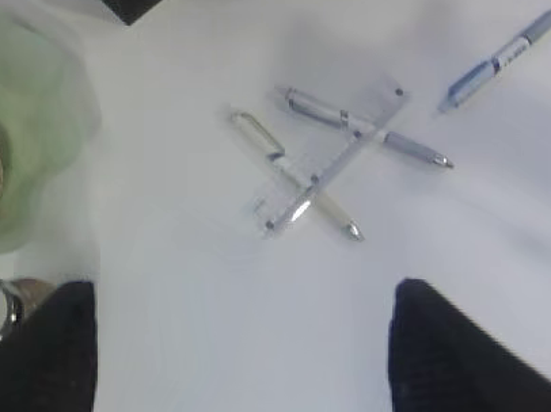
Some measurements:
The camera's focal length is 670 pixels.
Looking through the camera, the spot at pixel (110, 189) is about 49.8 centimeters away.
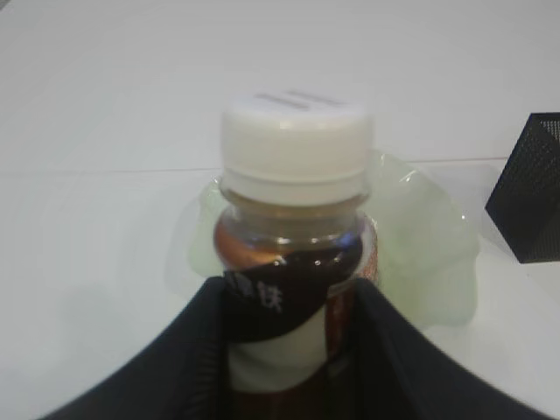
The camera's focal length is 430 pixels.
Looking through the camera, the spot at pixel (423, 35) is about 75.3 centimeters away.
